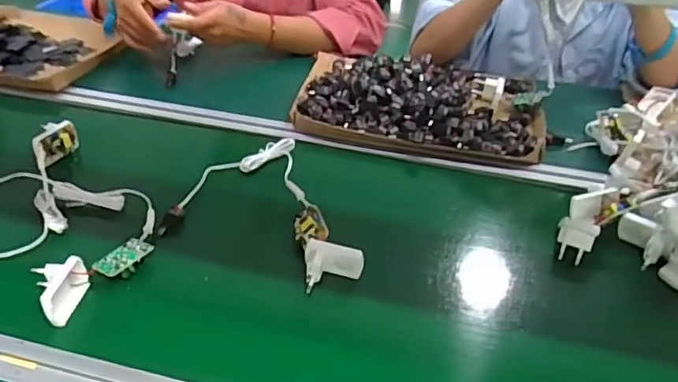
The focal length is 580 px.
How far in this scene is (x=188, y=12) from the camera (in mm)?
948

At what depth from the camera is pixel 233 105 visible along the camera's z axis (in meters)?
1.133

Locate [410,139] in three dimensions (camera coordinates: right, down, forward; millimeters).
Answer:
(100, -72, 809)

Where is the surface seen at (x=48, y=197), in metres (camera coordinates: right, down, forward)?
(-0.338, 0.008, 0.670)

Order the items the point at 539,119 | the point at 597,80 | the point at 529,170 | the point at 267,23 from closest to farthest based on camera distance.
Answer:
1. the point at 529,170
2. the point at 539,119
3. the point at 267,23
4. the point at 597,80

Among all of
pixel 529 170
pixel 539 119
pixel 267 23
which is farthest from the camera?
pixel 267 23

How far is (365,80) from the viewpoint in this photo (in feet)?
2.882

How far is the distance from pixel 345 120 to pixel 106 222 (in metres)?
0.363

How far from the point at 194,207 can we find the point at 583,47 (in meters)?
0.802

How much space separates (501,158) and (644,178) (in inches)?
7.88

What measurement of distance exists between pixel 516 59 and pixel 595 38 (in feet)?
0.473

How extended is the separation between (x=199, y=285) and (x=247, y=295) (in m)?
0.061

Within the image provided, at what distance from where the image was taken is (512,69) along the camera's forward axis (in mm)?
1127

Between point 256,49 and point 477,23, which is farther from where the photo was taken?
point 256,49

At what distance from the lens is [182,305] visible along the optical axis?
0.675 meters

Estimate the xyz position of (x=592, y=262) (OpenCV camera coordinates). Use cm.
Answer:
(31.9, 9.0, 72.6)

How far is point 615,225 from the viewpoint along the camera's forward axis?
2.254 feet

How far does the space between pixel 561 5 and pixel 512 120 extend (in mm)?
332

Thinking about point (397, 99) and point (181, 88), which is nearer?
point (397, 99)

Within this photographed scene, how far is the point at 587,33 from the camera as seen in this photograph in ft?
3.529

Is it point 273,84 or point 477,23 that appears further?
point 273,84

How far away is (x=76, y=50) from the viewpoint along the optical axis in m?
1.062

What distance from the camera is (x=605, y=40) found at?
3.528 ft
